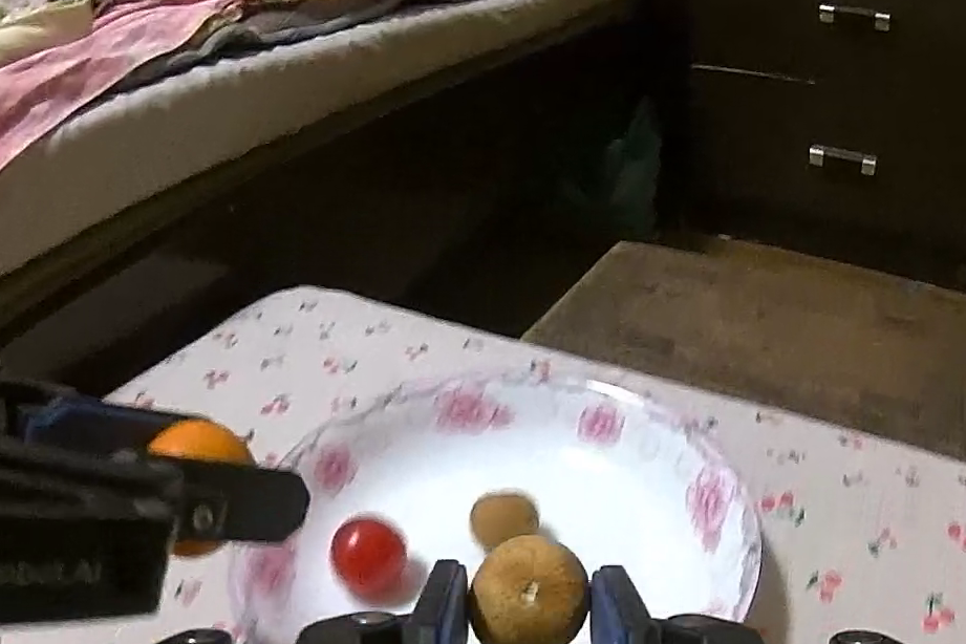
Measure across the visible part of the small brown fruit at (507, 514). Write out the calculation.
Actual size ~ 2.5 cm
Edge pixels: (470, 529), (535, 504)
Size in the image = sqrt((535 - 470)**2 + (529 - 504)**2) = 70 px
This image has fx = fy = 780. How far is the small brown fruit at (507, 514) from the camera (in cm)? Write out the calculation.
Depth = focal length * actual size / size in the image = 780 * 2.5 / 70 = 27.9 cm
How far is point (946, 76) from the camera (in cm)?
78.9
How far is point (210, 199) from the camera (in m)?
0.46
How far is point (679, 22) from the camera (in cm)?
92.1
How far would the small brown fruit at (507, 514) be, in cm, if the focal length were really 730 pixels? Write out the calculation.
Depth = focal length * actual size / size in the image = 730 * 2.5 / 70 = 26.1 cm
